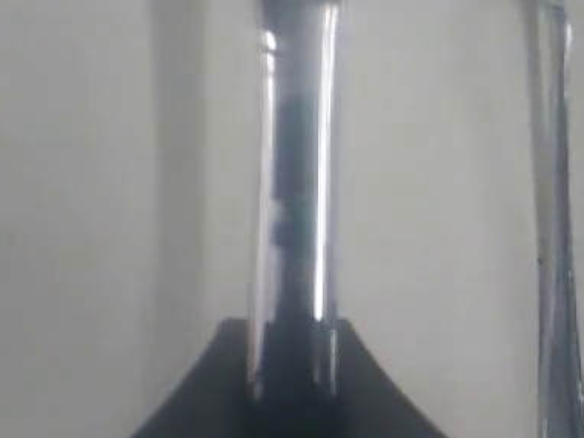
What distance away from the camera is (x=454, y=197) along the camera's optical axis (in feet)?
0.683

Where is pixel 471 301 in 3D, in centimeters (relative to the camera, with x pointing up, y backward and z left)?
(-2.3, -21.3, -5.0)

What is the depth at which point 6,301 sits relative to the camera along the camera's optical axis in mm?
151

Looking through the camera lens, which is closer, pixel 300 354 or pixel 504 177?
pixel 300 354

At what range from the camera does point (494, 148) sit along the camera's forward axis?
21.5 centimetres

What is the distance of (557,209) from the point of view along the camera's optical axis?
0.229 metres

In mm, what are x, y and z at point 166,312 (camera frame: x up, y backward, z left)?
(-21, -168, 28)

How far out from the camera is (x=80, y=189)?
6.22 inches

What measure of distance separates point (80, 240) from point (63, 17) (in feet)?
0.153

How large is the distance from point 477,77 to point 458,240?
0.046 meters

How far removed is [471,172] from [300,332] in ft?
0.379

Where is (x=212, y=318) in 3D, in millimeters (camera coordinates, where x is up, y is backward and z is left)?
(-23, -174, 18)

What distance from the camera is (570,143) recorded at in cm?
23.0

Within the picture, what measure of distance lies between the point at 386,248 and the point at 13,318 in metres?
0.092

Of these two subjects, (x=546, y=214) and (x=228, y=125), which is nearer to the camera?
(x=228, y=125)

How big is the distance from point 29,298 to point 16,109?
38 millimetres

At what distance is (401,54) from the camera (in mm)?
197

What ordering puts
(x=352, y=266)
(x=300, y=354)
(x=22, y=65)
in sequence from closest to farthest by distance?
(x=300, y=354) → (x=22, y=65) → (x=352, y=266)

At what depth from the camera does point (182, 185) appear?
170 millimetres

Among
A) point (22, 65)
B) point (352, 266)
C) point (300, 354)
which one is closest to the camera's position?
point (300, 354)

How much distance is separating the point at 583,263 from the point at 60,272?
0.519 feet

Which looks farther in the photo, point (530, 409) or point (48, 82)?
point (530, 409)

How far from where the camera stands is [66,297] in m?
0.157
